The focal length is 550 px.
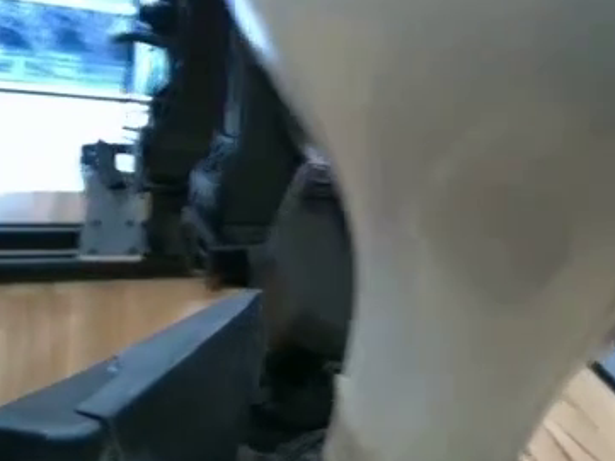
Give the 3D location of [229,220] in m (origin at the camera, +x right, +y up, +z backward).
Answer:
(-0.038, 0.005, -0.279)

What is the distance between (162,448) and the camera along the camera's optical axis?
73 millimetres

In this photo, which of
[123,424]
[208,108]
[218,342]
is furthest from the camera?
[208,108]

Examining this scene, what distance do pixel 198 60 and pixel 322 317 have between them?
28.8cm

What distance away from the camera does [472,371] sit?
6.8 centimetres

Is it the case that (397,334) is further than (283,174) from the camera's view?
No

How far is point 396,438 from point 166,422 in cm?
3.2

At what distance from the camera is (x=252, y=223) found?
0.282 meters

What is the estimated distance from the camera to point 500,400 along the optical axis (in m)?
0.070

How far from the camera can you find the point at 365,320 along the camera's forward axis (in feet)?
0.258

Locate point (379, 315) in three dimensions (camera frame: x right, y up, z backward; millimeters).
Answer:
(10, -12, -74)

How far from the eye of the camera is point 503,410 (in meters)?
0.071

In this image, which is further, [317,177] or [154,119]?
[154,119]

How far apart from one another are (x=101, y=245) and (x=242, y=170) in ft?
0.942

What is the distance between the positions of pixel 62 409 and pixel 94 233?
1.642 ft

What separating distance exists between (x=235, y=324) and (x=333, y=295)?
0.107 metres

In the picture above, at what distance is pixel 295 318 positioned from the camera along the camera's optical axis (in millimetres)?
203

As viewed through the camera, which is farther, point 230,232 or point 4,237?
point 4,237

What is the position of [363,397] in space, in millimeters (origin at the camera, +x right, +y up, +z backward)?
(9, -25, -83)

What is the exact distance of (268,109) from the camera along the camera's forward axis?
0.286 metres

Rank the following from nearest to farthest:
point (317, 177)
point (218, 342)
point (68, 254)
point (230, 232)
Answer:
point (218, 342) < point (317, 177) < point (230, 232) < point (68, 254)

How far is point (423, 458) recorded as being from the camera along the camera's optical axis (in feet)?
0.255
